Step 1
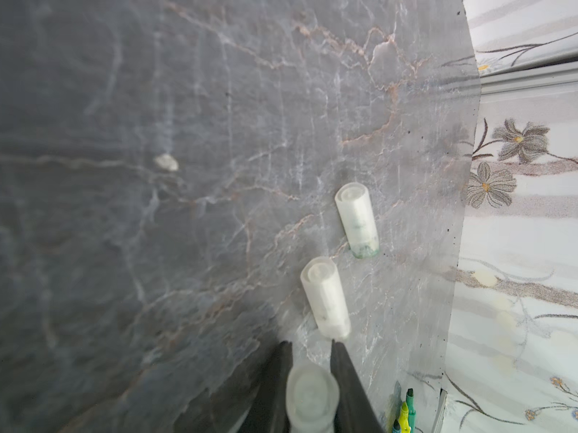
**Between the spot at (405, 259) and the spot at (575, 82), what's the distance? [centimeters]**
56.4cm

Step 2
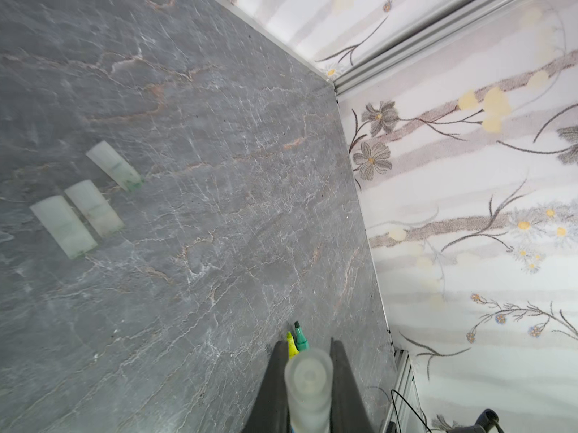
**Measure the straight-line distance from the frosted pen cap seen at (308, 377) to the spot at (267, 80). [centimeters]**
39.3cm

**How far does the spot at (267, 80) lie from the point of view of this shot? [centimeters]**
37.9cm

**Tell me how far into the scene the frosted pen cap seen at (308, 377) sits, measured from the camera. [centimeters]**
7.3cm

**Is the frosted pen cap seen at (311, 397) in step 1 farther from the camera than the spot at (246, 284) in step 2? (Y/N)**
N

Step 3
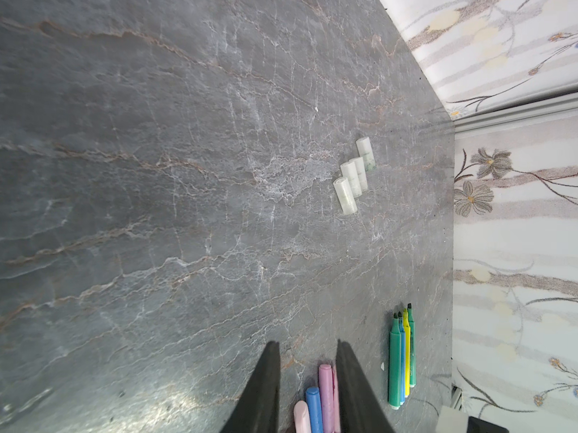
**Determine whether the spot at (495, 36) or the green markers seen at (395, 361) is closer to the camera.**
The green markers seen at (395, 361)

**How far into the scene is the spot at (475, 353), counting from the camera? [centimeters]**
64.3cm

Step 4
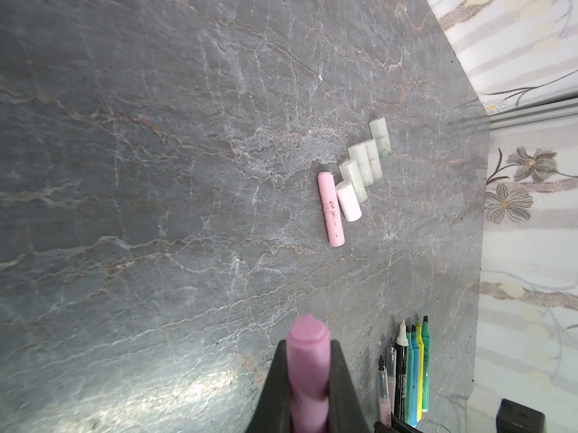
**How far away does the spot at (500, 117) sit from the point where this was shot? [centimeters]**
60.0cm

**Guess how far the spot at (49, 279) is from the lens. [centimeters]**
10.6cm

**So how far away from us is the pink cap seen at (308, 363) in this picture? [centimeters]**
6.5cm

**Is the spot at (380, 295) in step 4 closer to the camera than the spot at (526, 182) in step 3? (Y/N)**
Y

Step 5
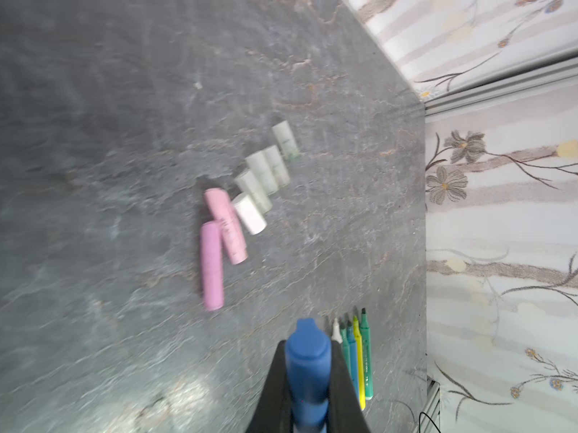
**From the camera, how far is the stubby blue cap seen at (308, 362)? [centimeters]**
6.0cm

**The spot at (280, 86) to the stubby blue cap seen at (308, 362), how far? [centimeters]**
24.3cm

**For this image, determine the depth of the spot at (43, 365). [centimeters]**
13.2cm

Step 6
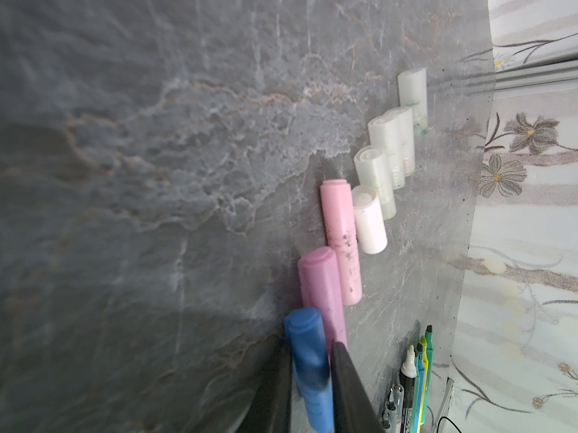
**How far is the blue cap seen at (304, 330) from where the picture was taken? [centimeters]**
8.6cm

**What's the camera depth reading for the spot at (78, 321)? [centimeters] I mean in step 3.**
11.9cm

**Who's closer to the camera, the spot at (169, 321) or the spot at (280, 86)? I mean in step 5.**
The spot at (169, 321)

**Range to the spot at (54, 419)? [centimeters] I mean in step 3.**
11.4cm

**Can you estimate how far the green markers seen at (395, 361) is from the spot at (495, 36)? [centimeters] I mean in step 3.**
56.3cm

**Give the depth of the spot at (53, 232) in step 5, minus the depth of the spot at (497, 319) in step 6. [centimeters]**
-41.9cm

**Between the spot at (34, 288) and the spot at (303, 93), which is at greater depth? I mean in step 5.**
The spot at (303, 93)

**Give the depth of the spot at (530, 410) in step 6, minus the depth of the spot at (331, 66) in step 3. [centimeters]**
26.9cm

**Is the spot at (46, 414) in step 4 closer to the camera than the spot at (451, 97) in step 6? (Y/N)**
Y

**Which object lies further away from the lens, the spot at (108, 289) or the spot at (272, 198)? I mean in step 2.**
The spot at (272, 198)

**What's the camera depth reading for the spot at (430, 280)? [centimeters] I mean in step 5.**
66.4cm

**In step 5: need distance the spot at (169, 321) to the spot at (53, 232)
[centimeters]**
8.0cm

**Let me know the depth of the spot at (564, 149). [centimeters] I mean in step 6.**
46.7cm

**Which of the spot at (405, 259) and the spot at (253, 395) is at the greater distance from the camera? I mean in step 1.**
The spot at (405, 259)

